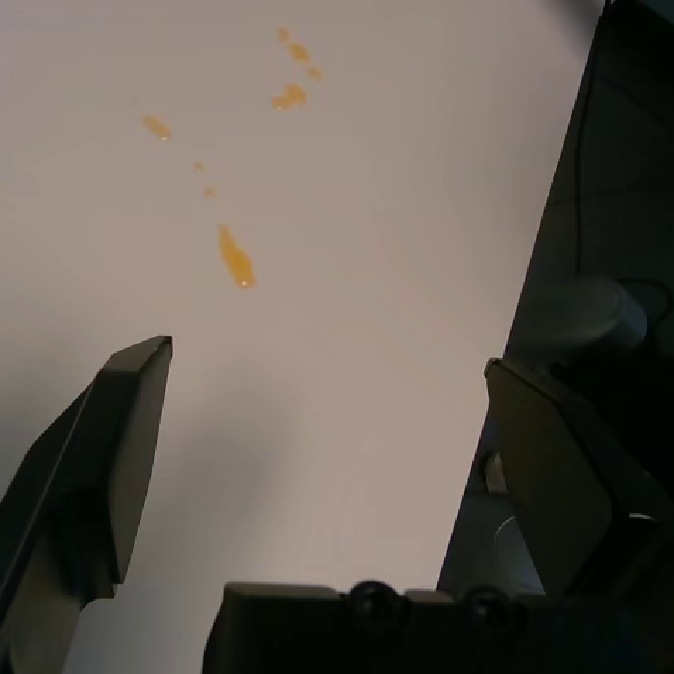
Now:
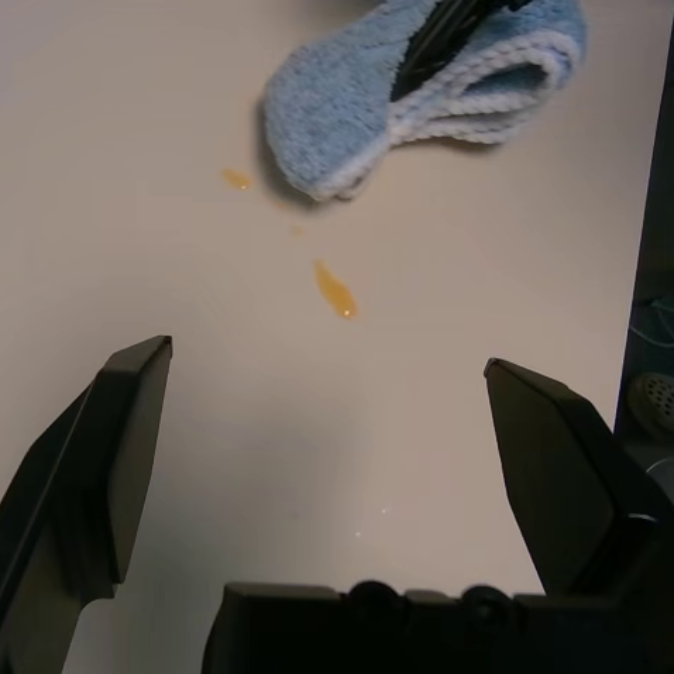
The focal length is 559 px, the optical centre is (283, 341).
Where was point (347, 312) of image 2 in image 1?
[245, 282]
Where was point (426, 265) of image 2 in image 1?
[330, 254]
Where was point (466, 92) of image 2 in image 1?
moved
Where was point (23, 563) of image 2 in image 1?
on the gripper
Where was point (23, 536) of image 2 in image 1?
on the gripper
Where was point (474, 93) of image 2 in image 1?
moved
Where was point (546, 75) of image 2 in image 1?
moved
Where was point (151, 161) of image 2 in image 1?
[68, 87]
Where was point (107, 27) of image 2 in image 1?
out of view
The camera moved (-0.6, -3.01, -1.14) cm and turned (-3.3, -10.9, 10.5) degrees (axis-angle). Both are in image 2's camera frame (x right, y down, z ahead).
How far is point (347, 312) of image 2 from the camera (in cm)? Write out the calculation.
In image 1: (245, 282)
Lens distortion: small
Without the rotation = (245, 282) rotated by (3.3, 10.9, -10.5) degrees = (338, 247)
Shift in y = 247 - 312 = -65 px
Pixels from centre = 247 - 341 = -94 px
Depth = (focal length · move down - pixels from centre · move ahead) / shift = (559 · (-3.01) - (-94) · (-1.14)) / (-65) = (-1682.59 - 107.16) / (-65) = -1789.75 / (-65) = 27.5 cm
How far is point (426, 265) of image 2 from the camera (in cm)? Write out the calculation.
In image 1: (330, 254)
Lens distortion: small
Without the rotation = (330, 254) rotated by (3.3, 10.9, -10.5) degrees = (420, 200)
Shift in y = 200 - 265 = -65 px
Pixels from centre = 200 - 341 = -141 px
Depth = (focal length · move down - pixels from centre · move ahead) / shift = (559 · (-3.01) - (-141) · (-1.14)) / (-65) = (-1682.59 - 160.74) / (-65) = -1843.33 / (-65) = 28.4 cm
